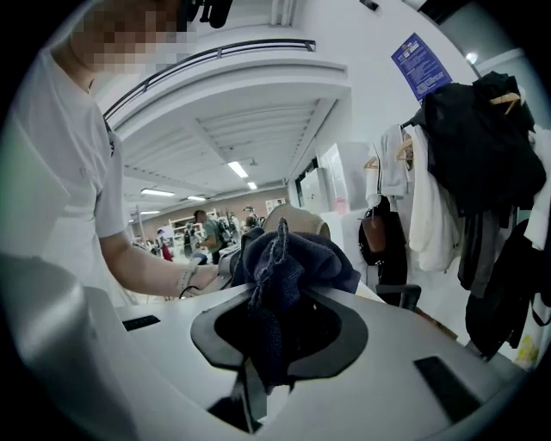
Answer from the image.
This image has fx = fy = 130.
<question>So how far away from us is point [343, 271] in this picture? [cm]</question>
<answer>about 10.4 centimetres</answer>
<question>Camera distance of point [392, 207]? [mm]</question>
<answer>about 699 millimetres</answer>
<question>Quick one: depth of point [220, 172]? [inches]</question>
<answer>about 133.6 inches</answer>
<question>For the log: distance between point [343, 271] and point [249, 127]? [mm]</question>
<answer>about 2383 millimetres</answer>
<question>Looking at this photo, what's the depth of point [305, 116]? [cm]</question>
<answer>about 177.9 centimetres</answer>
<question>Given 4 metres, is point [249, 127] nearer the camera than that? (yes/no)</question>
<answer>yes</answer>
